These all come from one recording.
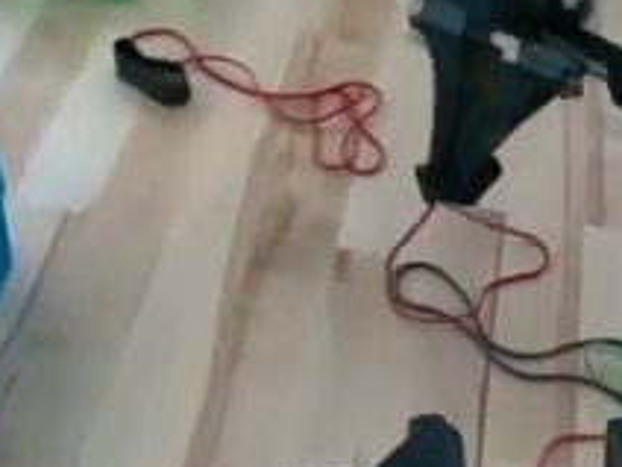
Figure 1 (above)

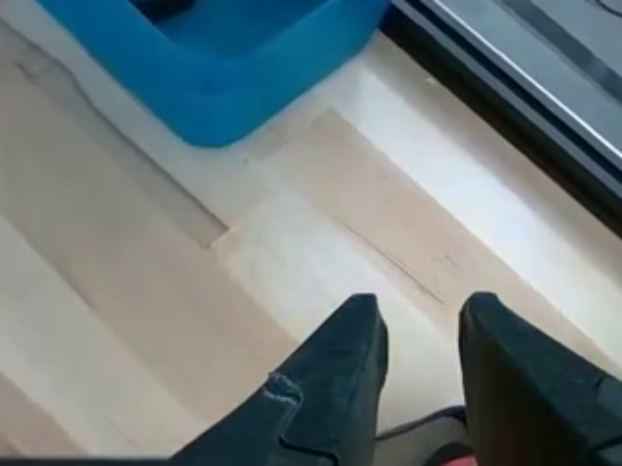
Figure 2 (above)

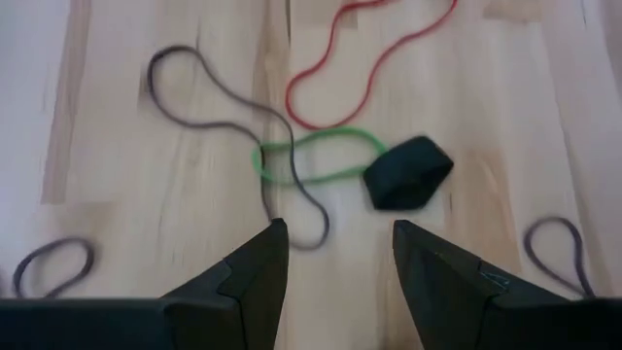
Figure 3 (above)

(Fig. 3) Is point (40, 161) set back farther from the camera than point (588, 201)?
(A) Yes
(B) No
B
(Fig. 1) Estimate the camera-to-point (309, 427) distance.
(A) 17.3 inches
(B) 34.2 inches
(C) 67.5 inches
A
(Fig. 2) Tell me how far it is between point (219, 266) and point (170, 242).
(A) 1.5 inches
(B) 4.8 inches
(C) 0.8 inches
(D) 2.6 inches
C
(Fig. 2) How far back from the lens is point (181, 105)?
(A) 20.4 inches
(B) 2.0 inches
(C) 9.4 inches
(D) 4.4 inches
C
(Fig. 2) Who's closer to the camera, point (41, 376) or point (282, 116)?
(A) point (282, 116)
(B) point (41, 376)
B
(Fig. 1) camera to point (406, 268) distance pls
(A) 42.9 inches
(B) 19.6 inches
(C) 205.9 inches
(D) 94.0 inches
B
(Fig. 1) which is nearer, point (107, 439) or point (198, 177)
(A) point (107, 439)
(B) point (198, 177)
A
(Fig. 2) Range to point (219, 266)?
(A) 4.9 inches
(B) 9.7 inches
B
